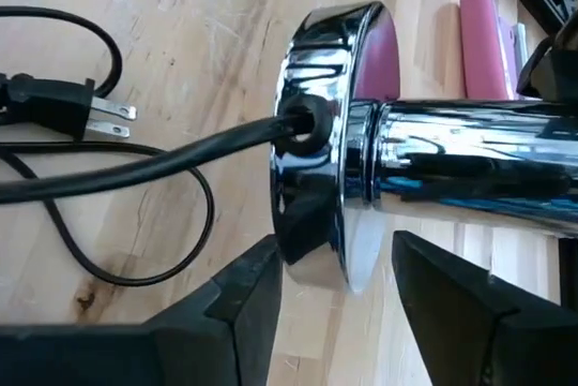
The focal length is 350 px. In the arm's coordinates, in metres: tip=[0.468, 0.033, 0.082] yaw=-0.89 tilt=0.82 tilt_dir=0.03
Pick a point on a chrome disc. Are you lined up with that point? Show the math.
Chrome disc: at (337, 257)
Where the gripper would land if lowered vertically: (334, 252)
Offset right in the picture: about -0.008 m
Offset up in the picture: about -0.003 m
Picture right, in the arm's axes = (cos(yaw), sin(yaw)) = (cos(-0.89), sin(-0.89)) = (0.629, -0.777)
Picture up, in the arm's axes = (-sin(yaw), cos(yaw)) = (0.777, 0.629)
Move = offset right * picture right + offset up * picture up = -0.008 * (0.629, -0.777) + (-0.003) * (0.777, 0.629) = (-0.007, 0.004) m
New position = tip + move = (0.468, 0.033) + (-0.007, 0.004) = (0.461, 0.037) m
Distance to move = sqrt((-0.007)^2 + 0.004^2) = 0.008 m
Lined up (within 0.02 m)? 0.008 < 0.02, so yes
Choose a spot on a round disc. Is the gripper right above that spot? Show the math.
Round disc: at (321, 156)
Where the gripper would land if lowered vertically: (334, 252)
Offset right in the picture: about -0.021 m
Offset up in the picture: about 0.021 m
Picture right, in the arm's axes = (cos(yaw), sin(yaw)) = (cos(-0.89), sin(-0.89)) = (0.629, -0.777)
Picture up, in the arm's axes = (-sin(yaw), cos(yaw)) = (0.777, 0.629)
Move = offset right * picture right + offset up * picture up = -0.021 * (0.629, -0.777) + 0.021 * (0.777, 0.629) = (0.003, 0.030) m
New position = tip + move = (0.468, 0.033) + (0.003, 0.030) = (0.471, 0.063) m
Distance to move = sqrt(0.003^2 + 0.030^2) = 0.030 m
Lined up (within 0.02 m)? 0.030 >= 0.02, so no
